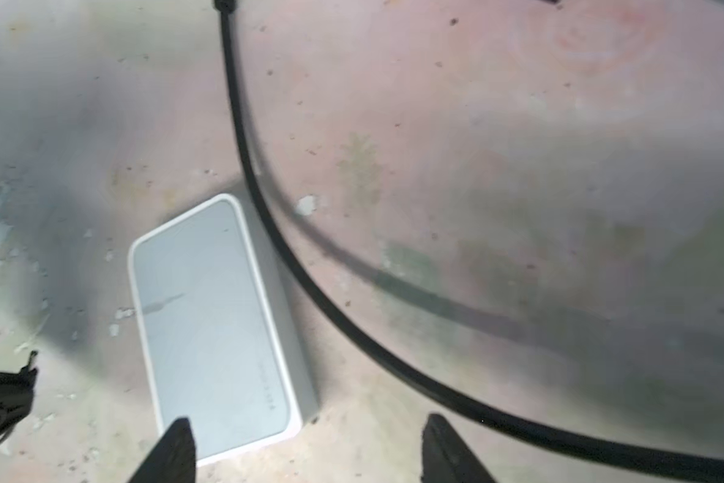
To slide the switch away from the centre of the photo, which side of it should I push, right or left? right
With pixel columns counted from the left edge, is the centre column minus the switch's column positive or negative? positive
